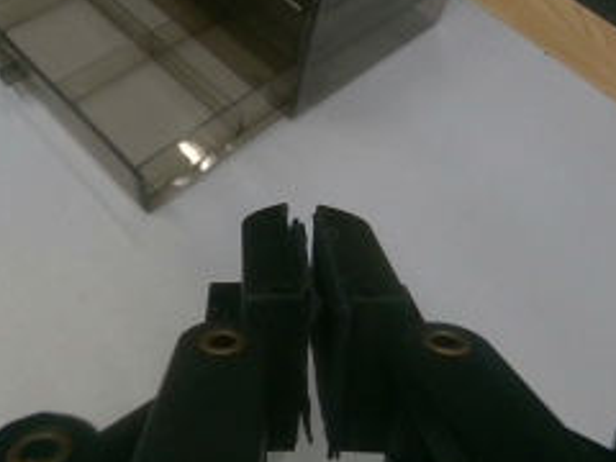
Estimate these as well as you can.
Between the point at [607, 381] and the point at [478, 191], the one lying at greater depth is the point at [478, 191].
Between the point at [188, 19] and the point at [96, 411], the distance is 22.8 cm.
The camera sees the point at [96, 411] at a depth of 20.7 cm.
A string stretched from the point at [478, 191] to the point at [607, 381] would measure 10.3 cm.
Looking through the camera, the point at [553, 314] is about 26.7 cm away.
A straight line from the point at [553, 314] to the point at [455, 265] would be 4.8 cm long.
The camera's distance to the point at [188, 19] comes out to 32.4 cm.
